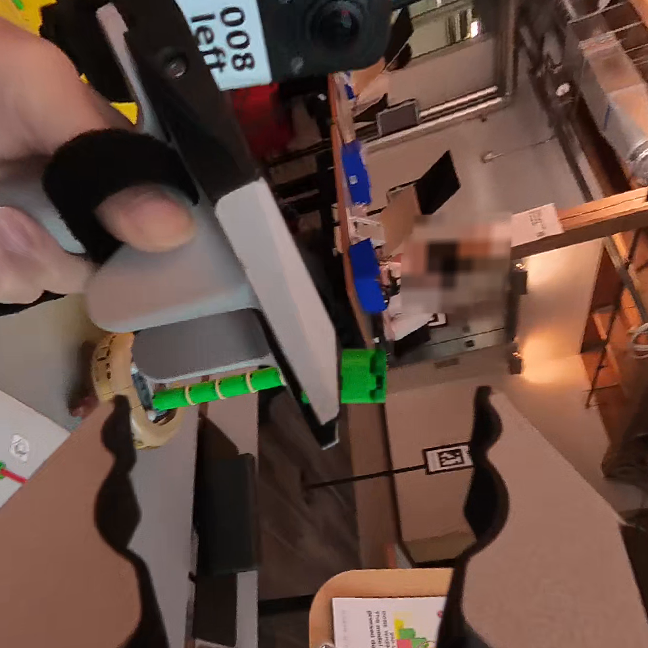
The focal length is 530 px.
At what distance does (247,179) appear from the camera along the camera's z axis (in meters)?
0.148

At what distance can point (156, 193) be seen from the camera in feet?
0.503

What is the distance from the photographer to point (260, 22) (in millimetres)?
221

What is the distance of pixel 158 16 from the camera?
0.535ft

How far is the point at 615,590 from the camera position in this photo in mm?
71

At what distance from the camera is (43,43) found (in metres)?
0.164

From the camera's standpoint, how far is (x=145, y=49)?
15.6cm
